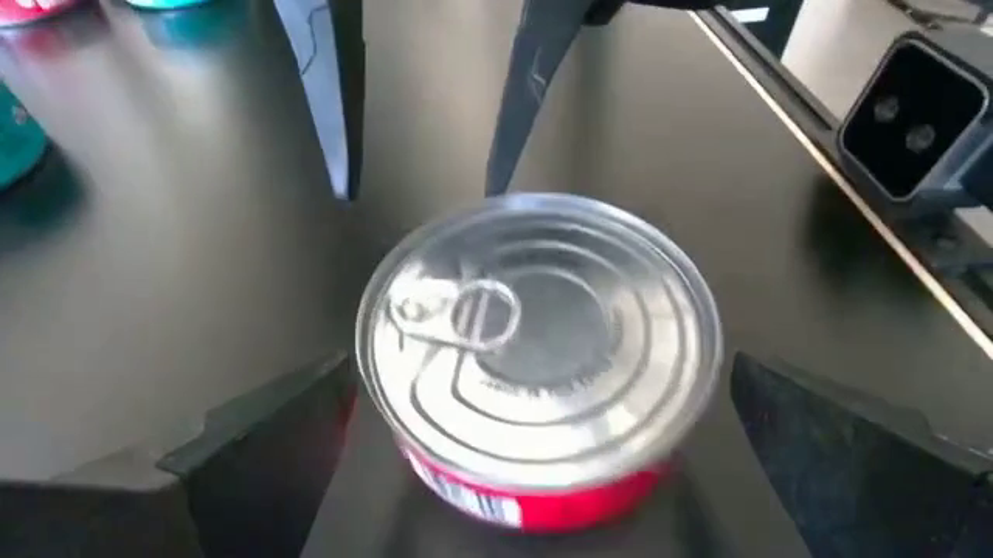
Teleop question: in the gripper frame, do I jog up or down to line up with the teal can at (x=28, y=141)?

Up

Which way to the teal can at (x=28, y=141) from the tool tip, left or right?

Left

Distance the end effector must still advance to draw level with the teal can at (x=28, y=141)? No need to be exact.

About 14cm

